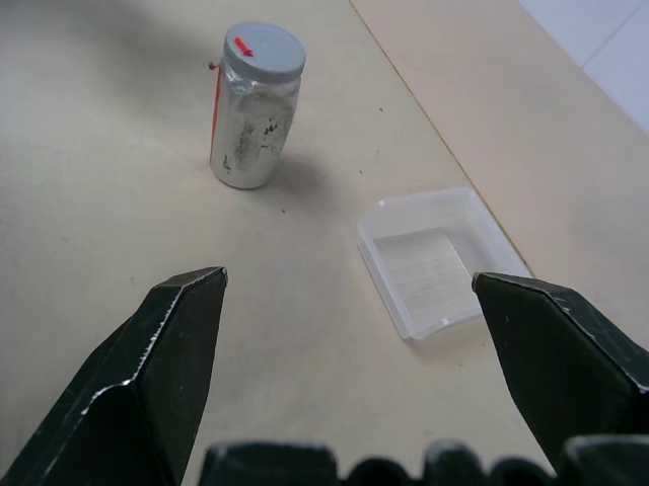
Query: Exceeds 8 cm in width: the lid located at column 265, row 53? True or false?
Result: False.
Query: Estimate depth: the lid located at column 265, row 53. No need to be exact.
Result: About 24 cm.
